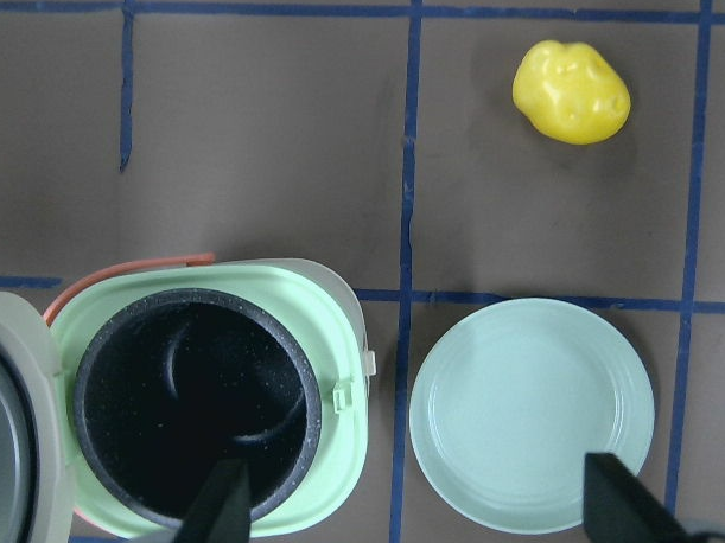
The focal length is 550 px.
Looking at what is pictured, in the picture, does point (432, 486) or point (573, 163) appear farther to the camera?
point (432, 486)

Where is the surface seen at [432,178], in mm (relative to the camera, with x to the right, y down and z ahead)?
(59, -79, 461)

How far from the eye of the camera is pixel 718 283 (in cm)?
45.2

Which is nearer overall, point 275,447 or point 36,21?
point 275,447

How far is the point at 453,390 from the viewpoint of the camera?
1.511ft

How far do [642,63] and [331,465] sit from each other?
396 mm

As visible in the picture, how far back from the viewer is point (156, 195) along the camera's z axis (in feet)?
1.565

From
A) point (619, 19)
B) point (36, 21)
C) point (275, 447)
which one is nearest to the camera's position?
point (275, 447)

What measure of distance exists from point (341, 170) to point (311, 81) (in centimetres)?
7.8

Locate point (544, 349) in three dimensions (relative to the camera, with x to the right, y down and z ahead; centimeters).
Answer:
(15.2, 6.5, 45.8)

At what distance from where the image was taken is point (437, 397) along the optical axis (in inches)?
18.08

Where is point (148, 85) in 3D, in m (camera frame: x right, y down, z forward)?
(-0.182, -0.159, 0.470)

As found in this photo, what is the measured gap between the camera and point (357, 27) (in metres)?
0.455

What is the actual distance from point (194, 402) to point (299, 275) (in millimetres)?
171

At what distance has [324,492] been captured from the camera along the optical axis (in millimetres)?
325

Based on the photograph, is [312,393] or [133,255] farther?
[133,255]

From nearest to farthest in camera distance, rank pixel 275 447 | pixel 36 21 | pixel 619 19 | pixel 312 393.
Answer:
pixel 312 393 → pixel 275 447 → pixel 619 19 → pixel 36 21

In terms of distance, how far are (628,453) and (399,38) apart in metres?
0.396

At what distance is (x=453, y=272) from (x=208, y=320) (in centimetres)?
20.4

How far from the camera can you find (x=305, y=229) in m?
0.471

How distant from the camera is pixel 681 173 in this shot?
44.7 centimetres

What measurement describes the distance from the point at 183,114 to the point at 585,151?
1.118ft

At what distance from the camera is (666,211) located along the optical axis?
450mm
